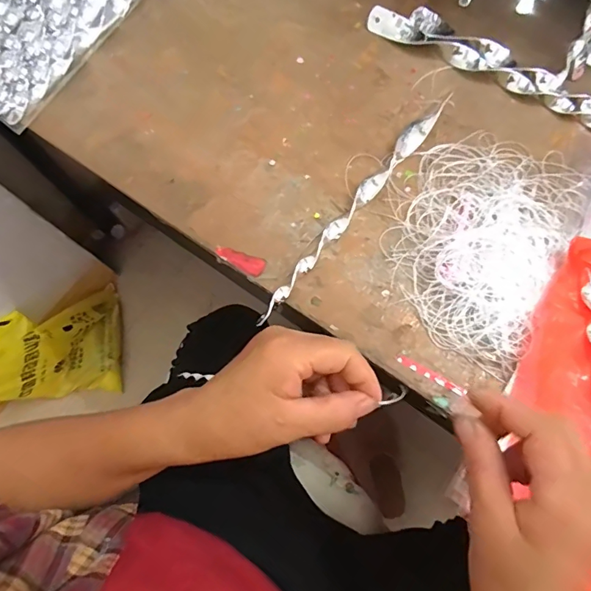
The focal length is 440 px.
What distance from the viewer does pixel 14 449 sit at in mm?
300

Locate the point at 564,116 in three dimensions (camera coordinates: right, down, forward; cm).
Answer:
(27.0, -18.0, 44.4)

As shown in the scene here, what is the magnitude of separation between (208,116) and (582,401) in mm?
426

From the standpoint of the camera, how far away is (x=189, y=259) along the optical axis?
115.7 centimetres

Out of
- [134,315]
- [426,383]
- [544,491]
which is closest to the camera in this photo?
[544,491]

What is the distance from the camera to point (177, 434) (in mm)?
257

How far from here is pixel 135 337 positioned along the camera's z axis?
1133 millimetres

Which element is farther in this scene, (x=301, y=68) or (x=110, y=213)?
(x=110, y=213)

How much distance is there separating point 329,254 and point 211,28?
308mm

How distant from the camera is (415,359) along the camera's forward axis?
1.227ft

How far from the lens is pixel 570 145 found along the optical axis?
43.6 centimetres

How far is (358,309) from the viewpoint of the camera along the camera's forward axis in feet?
1.275

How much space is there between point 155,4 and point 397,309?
0.445 metres

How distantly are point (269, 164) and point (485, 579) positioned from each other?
37.0cm

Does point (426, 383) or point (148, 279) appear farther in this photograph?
point (148, 279)

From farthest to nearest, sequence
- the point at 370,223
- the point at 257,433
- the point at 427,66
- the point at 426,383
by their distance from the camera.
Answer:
1. the point at 427,66
2. the point at 370,223
3. the point at 426,383
4. the point at 257,433

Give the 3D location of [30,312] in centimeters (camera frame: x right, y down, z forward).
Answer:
(-57.5, 3.6, 96.1)

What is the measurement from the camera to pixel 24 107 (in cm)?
46.4

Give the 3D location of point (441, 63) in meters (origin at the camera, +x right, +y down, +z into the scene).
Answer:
(0.153, -0.244, 0.465)

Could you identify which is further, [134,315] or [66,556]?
[134,315]

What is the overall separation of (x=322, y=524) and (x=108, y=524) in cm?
29.6

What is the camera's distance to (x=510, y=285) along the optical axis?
380 millimetres

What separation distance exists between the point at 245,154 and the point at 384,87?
6.48 inches
